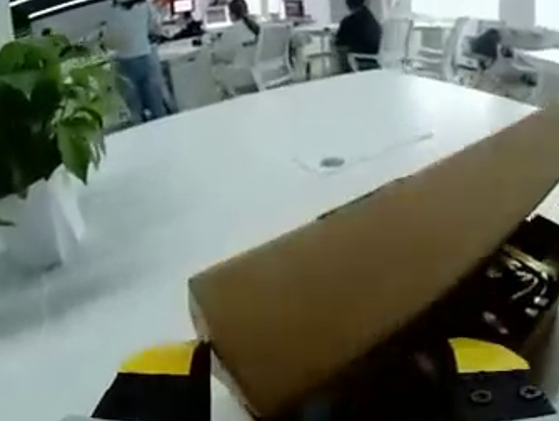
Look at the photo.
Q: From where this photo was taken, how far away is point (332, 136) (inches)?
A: approximately 27.8 in
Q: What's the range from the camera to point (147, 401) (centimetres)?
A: approximately 7.5 cm
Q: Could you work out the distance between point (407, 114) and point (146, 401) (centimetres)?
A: approximately 83.2 cm
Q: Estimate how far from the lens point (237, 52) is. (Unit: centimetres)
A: approximately 267.0 cm
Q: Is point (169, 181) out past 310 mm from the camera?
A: yes
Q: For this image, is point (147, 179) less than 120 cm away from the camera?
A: yes
